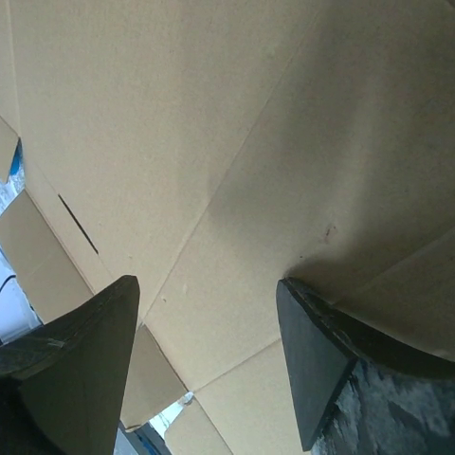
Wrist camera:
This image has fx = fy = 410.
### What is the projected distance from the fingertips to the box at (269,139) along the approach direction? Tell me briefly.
The box at (269,139): 21 millimeters.

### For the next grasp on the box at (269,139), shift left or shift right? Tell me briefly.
From what I can see, right.

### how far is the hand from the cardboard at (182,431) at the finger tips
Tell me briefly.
Something like 213 millimeters.

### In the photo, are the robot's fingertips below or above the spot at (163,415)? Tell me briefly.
The robot's fingertips appear above the spot at (163,415) in the photo.

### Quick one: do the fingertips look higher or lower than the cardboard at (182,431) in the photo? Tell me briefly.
In the photo, the fingertips appear higher than the cardboard at (182,431).

